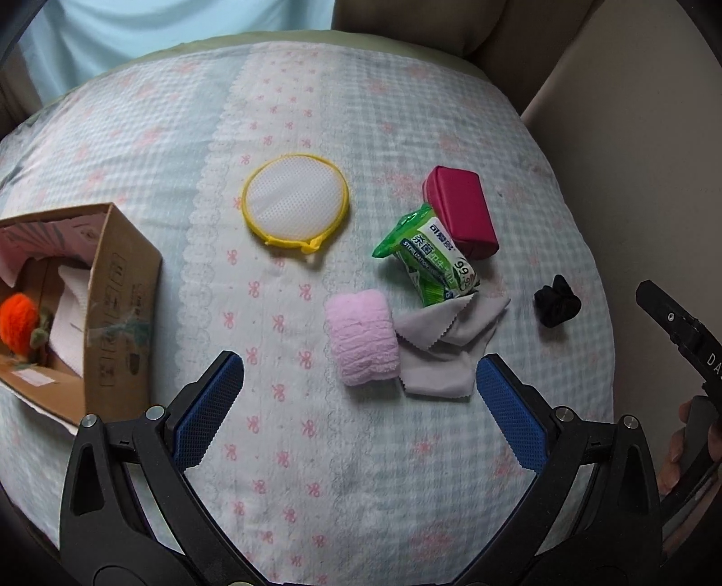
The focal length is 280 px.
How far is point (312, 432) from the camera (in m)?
0.21
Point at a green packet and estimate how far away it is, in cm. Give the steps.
Location: (419, 240)
Opposite edges: (396, 224), (447, 299)
Apparent size = √((447 - 396)² + (299 - 224)²) = 91 px
True size ≈ 8.3 cm
Distance = focal length × true size / apparent size = 280 × 8.3 / 91 = 25.5 cm
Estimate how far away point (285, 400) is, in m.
0.22
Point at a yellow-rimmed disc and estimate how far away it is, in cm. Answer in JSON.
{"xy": [294, 200], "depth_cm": 26.2}
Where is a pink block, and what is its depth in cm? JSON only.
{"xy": [364, 346], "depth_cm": 20.0}
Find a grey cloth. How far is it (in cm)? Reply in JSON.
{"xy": [445, 338], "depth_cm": 23.3}
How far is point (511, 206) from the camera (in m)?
0.33
